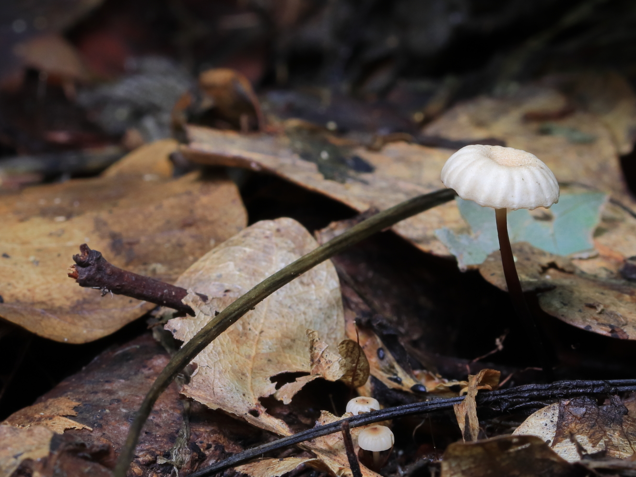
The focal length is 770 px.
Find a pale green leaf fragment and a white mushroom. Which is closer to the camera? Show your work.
Pale green leaf fragment: at (527, 228), depth ≈ 12.1 cm
White mushroom: at (504, 193), depth ≈ 8.7 cm
Comparison: 8.7 < 12.1
Closer: white mushroom
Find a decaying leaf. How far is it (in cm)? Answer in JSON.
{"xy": [352, 191], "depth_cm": 12.2}
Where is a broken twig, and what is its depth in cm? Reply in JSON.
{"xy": [242, 310], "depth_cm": 9.2}
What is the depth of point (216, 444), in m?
0.092
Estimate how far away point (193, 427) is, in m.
0.092
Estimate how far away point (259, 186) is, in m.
0.133
